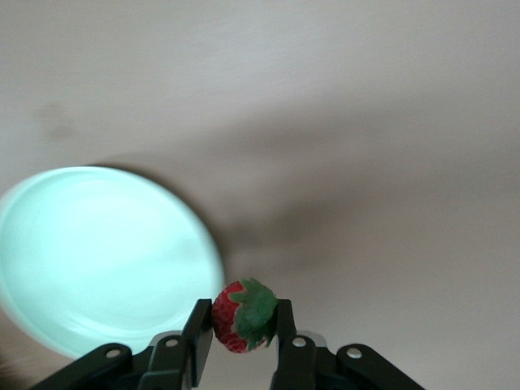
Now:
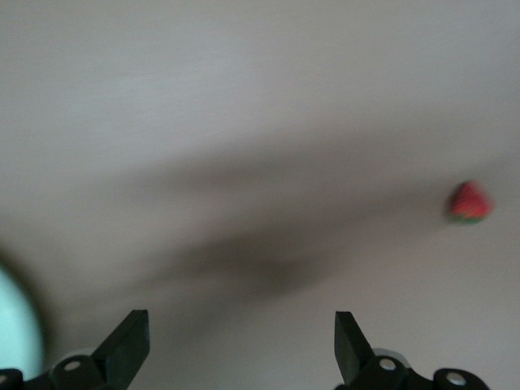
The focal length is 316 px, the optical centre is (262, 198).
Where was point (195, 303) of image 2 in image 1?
[337, 254]
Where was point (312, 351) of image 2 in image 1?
[448, 308]
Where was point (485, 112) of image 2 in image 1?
out of view
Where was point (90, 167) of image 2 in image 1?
[251, 122]
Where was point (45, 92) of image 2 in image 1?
[215, 50]
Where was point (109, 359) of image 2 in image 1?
on the gripper
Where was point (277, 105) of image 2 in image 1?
[441, 49]
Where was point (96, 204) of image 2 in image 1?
[254, 157]
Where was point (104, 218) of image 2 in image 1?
[261, 170]
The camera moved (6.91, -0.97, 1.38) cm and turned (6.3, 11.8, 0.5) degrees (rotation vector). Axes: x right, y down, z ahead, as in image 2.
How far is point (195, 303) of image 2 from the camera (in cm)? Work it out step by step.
Same point in image 1: (337, 254)
Lens distortion: small
Corrected for the turn = (337, 254) rotated by (-6.3, -11.8, -0.5) degrees = (272, 288)
Shift in x = 272 − 195 = 77 px
Pixels from centre = 272 − 262 = 10 px
Depth = (focal length × move right − pixels from centre × move ahead) ÷ shift = (316 × 6.91 − 10 × 1.38) ÷ 77 = (2183.56 − 13.8) ÷ 77 = 2169.76 ÷ 77 = 28.2 cm
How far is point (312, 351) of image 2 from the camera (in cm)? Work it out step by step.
Same point in image 1: (448, 308)
Lens distortion: small
Corrected for the turn = (448, 308) rotated by (-6.3, -11.8, -0.5) degrees = (376, 335)
Shift in x = 376 − 312 = 64 px
Pixels from centre = 376 − 262 = 114 px
Depth = (focal length × move right − pixels from centre × move ahead) ÷ shift = (316 × 6.91 − 114 × 1.38) ÷ 64 = (2183.56 − 157.32) ÷ 64 = 2026.24 ÷ 64 = 31.7 cm
